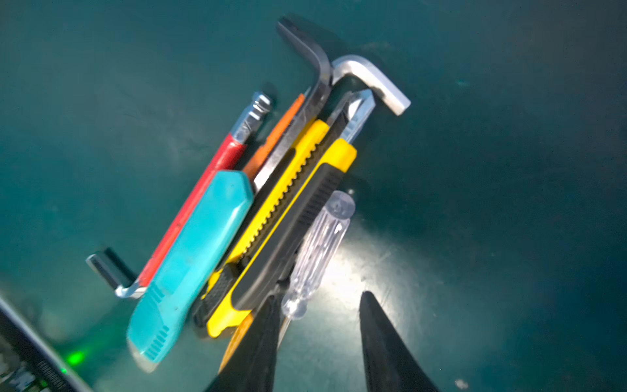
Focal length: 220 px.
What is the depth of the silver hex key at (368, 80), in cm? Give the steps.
True span ≈ 4.1 cm
Edges: (332, 63), (409, 100)
Span in pixels = √((409 − 332)² + (100 − 63)²) = 85 px
Depth = focal length × true span / span in pixels = 220 × 4.1 / 85 = 10.6 cm
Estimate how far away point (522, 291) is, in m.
0.106
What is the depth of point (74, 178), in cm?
16.9
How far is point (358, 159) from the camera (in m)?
0.115
